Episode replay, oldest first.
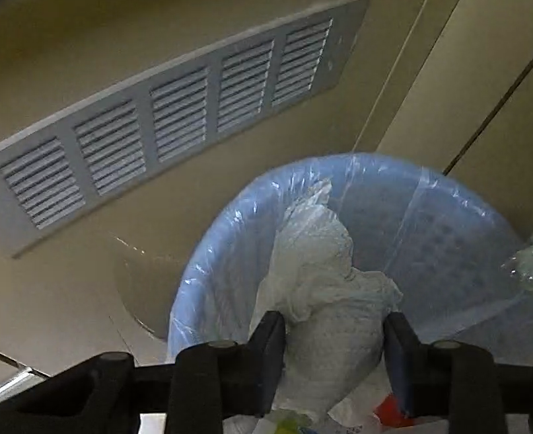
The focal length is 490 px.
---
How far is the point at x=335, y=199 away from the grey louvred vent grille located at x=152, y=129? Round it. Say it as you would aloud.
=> fourteen centimetres
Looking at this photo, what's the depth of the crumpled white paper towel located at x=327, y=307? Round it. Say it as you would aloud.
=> fourteen centimetres
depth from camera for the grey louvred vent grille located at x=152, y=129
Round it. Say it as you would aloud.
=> twenty-three centimetres
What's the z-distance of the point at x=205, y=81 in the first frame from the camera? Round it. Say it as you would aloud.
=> twenty-three centimetres
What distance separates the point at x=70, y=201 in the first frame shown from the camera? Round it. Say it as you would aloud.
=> twenty-four centimetres
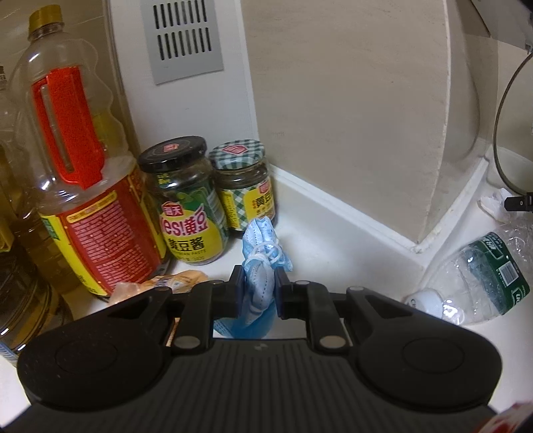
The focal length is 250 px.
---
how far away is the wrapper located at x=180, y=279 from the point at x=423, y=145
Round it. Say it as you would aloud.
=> twenty centimetres
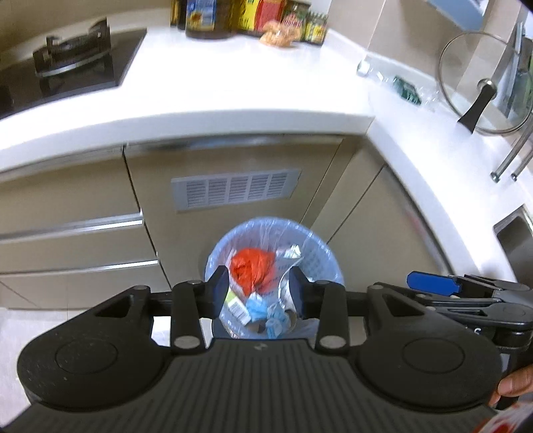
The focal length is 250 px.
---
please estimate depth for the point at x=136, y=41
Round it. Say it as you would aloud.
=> forty-two centimetres
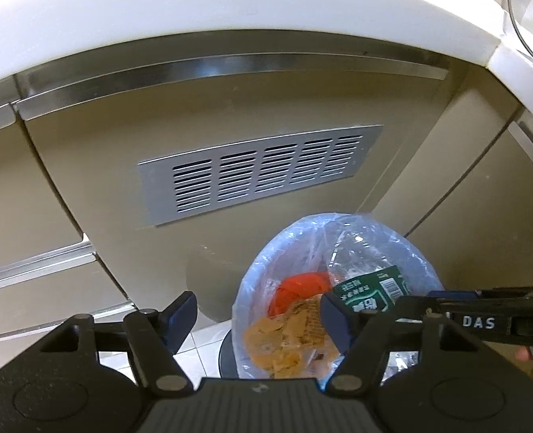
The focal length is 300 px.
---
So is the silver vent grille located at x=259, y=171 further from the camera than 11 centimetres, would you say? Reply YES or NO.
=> YES
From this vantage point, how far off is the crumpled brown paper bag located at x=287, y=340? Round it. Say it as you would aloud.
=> twenty-four centimetres
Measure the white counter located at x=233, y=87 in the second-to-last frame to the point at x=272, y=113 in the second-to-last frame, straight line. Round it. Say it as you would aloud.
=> eight centimetres
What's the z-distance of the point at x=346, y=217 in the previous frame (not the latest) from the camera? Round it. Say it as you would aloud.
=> fifty centimetres
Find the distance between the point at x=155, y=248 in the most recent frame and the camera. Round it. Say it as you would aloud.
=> twenty-nine centimetres
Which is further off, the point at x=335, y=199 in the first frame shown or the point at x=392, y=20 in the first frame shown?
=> the point at x=335, y=199 in the first frame shown
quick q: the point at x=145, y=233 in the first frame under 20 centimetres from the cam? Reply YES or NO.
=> NO
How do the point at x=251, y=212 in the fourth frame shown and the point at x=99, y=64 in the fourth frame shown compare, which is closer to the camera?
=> the point at x=99, y=64 in the fourth frame shown
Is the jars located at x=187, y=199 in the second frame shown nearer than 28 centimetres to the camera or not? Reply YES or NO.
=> YES
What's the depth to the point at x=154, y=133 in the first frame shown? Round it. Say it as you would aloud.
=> twenty-four centimetres
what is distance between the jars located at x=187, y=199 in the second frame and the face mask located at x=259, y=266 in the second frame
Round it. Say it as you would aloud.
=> ten centimetres
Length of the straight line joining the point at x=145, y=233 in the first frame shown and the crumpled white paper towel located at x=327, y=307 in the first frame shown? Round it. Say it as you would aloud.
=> twenty centimetres
